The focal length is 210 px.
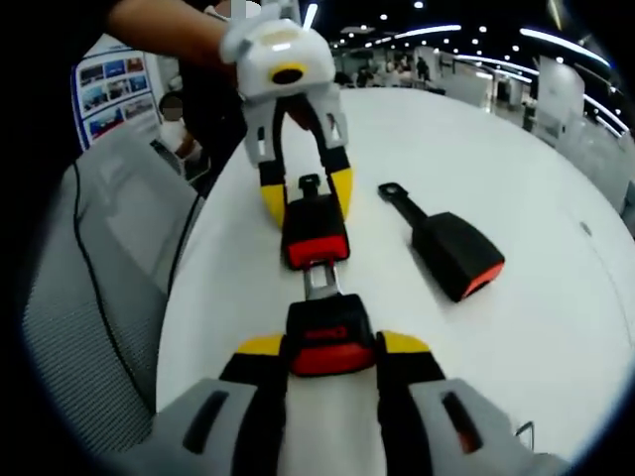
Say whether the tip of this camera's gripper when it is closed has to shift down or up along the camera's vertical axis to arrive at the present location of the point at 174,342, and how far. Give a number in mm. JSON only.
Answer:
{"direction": "down", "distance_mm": 25}

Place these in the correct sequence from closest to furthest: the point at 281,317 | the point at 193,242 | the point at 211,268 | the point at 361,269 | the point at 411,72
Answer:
the point at 281,317 < the point at 361,269 < the point at 211,268 < the point at 193,242 < the point at 411,72

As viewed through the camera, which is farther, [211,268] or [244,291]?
[211,268]

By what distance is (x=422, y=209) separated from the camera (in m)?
0.20

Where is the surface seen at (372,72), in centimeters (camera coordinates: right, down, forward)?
(115.7, -406.0, 369.0)

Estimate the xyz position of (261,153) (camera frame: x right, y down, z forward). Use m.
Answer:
(-0.057, -0.080, 0.170)

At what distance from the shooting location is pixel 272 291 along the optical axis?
159 mm

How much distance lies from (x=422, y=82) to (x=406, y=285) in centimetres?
566.5

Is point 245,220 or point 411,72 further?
point 411,72

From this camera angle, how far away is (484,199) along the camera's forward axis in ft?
0.68

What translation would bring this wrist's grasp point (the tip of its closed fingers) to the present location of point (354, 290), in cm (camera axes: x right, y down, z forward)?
(1.9, -2.6, 2.6)

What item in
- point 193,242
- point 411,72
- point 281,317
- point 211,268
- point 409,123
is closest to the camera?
point 281,317

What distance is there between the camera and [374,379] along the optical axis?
0.10 m

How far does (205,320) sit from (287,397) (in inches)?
3.60

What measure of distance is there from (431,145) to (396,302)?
1.102ft

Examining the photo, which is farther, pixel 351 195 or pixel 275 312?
pixel 351 195

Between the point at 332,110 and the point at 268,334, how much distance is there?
0.19 meters

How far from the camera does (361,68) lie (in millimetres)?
3700

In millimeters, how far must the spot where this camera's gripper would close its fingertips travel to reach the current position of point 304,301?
29

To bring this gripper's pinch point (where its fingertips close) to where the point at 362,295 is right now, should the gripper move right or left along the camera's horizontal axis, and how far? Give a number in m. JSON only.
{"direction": "right", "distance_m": 0.024}

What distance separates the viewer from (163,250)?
20.2 cm

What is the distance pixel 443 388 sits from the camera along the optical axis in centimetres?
5.0

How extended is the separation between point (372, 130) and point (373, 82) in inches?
196.04

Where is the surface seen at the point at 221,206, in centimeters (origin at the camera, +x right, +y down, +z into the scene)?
(-14.1, -4.8, 26.0)

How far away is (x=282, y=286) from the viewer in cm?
16.1

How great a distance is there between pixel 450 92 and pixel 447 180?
68.33 inches

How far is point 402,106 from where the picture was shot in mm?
597
